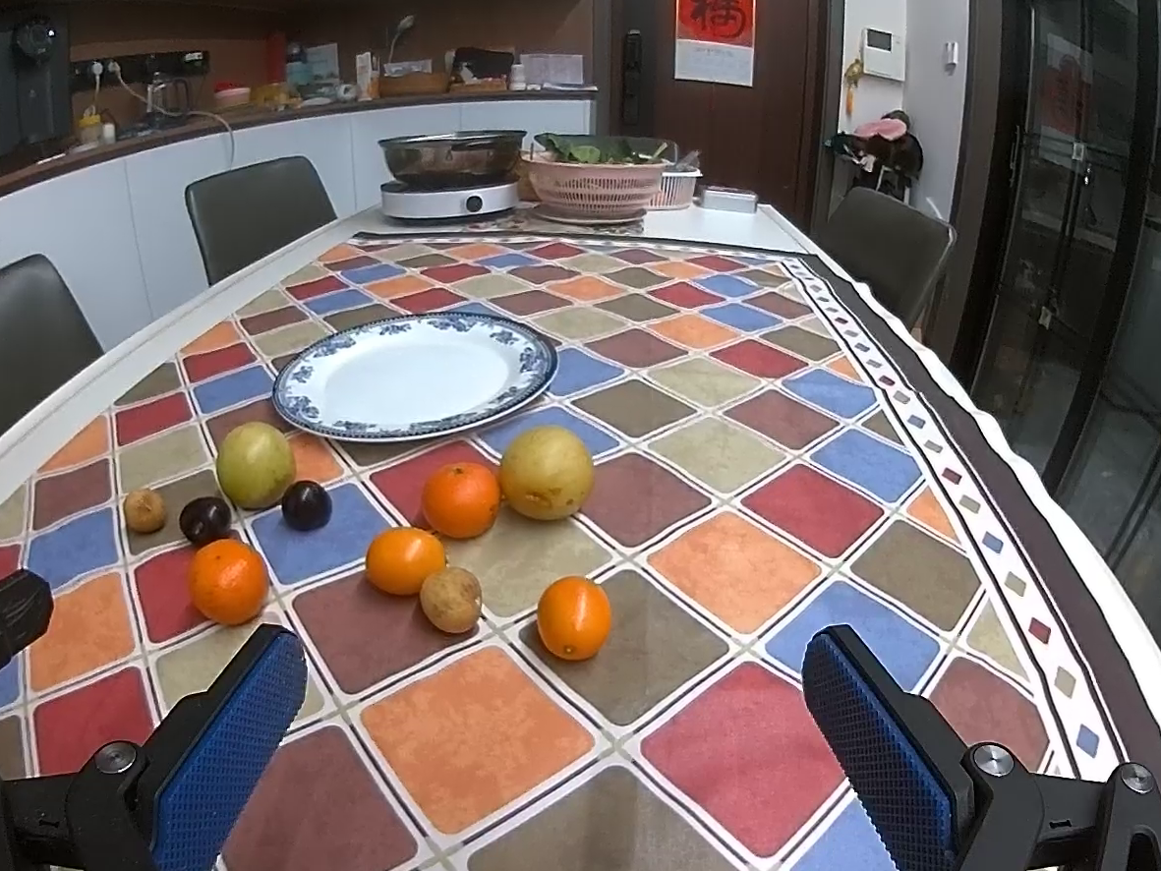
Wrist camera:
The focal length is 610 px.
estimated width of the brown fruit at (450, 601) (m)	0.026
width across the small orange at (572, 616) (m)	0.030
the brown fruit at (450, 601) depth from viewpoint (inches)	9.5
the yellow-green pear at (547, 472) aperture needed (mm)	47
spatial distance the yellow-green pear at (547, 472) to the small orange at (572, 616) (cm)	8.3
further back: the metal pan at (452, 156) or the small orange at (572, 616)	metal pan
